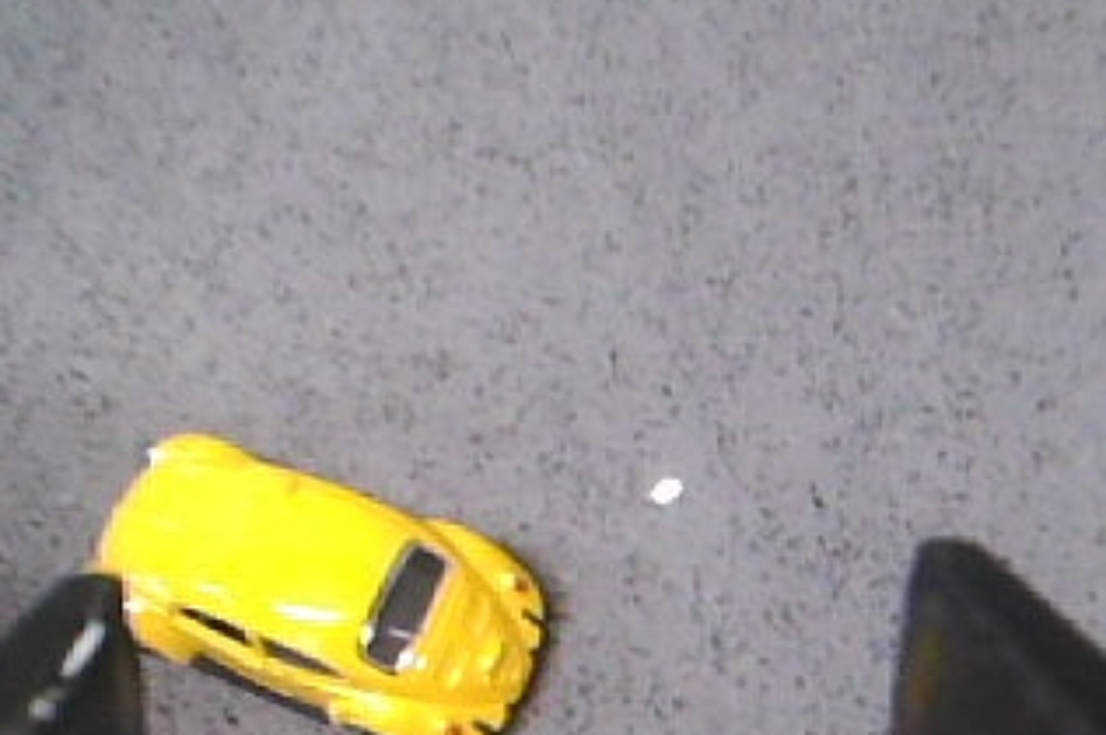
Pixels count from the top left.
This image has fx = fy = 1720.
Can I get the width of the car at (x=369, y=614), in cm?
4.6

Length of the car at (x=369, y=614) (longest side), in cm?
9.8

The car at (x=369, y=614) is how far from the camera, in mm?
345

